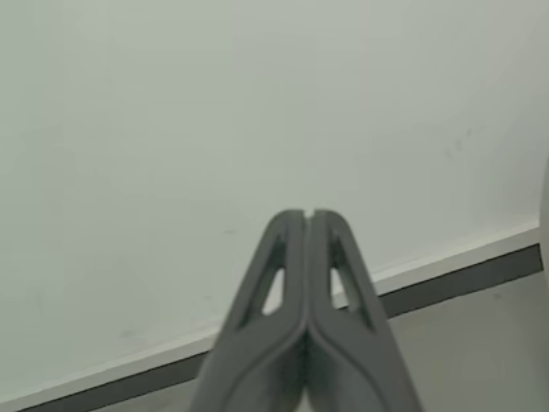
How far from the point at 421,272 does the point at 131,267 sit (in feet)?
1.189

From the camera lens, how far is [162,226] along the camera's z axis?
0.788 meters

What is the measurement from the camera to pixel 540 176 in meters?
0.718

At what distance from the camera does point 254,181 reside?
2.453 feet

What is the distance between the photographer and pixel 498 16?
2.058 ft

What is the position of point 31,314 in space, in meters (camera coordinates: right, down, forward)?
(-0.322, 0.143, 0.874)

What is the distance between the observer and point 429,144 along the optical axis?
0.706 meters

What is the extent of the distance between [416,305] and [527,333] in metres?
0.147

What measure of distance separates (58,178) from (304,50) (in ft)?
1.068

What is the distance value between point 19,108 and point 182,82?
0.187m

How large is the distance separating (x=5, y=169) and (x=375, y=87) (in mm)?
434

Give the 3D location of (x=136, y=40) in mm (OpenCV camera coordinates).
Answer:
(-143, -172, 671)

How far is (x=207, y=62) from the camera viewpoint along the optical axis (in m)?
0.677

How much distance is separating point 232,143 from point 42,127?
0.695ft

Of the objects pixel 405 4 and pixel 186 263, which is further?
pixel 186 263

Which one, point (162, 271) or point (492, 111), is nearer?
point (492, 111)

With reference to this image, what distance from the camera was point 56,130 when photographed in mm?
731

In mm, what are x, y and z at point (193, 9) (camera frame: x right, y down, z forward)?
(-83, -198, 650)

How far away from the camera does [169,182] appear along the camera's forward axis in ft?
2.479

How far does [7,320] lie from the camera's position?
0.882m
